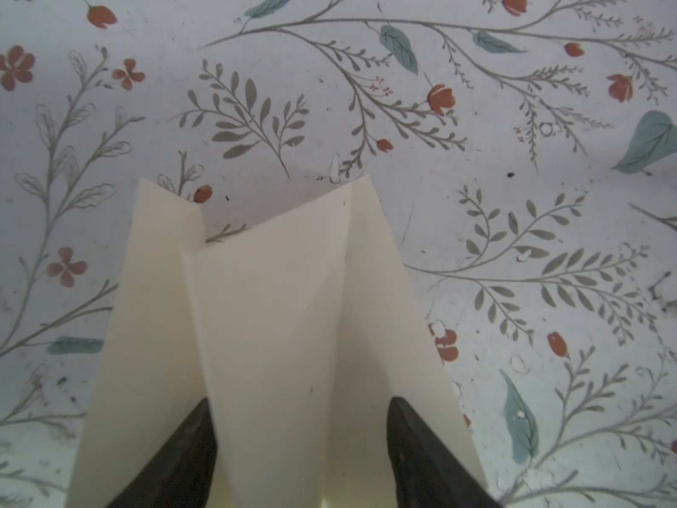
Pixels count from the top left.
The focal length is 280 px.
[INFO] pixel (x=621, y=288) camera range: 13 cm
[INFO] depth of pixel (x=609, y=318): 13 cm
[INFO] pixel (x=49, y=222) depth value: 10 cm
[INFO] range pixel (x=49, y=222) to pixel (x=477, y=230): 17 cm
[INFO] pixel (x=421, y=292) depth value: 12 cm
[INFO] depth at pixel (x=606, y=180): 13 cm
